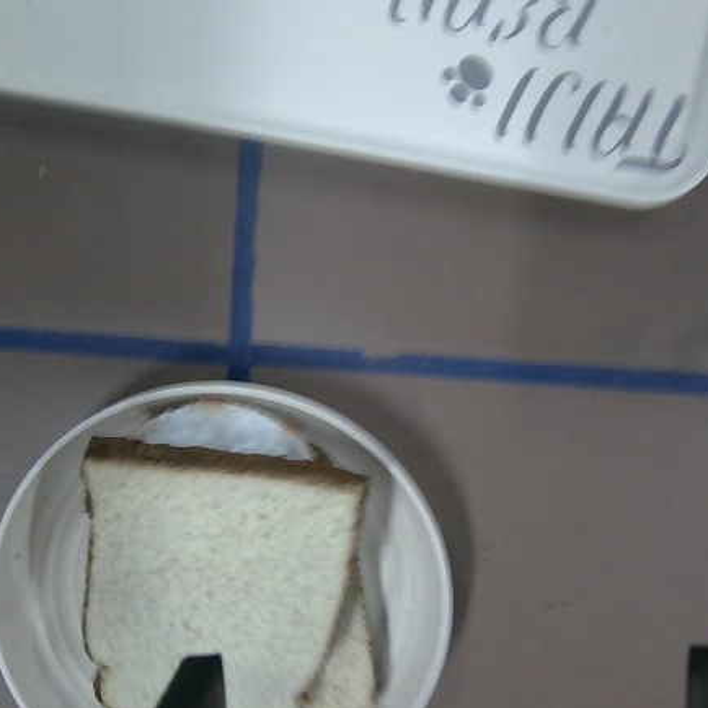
(1) What's the sideways correction so the jaws line up with the bread located at (222, 550), in cm?
Solution: 8.1 cm to the left
(2) How far must the end effector move forward until its tips are level with the bread located at (222, 550), in cm?
Solution: roughly 14.1 cm
(3) How far would the fingers have to move in a straight line to touch the plate located at (38, 563), in cm?
Solution: roughly 24.8 cm
